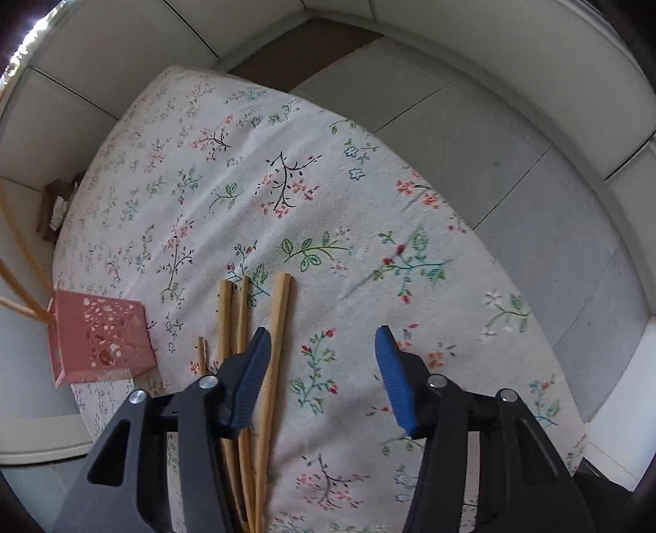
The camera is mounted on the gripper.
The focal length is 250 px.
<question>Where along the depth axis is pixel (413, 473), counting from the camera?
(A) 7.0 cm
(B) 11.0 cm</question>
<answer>B</answer>
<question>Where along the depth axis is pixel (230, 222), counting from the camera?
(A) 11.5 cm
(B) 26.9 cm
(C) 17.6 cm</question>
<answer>C</answer>
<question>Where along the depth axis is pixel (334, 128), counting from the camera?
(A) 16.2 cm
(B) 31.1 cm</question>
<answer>A</answer>
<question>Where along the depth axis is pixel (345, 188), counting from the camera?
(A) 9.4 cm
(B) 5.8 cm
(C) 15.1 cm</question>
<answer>C</answer>
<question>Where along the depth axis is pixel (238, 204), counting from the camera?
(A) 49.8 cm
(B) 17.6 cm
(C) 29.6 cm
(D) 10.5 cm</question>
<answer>B</answer>
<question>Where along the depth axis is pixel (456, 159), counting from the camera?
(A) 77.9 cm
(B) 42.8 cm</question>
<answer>B</answer>
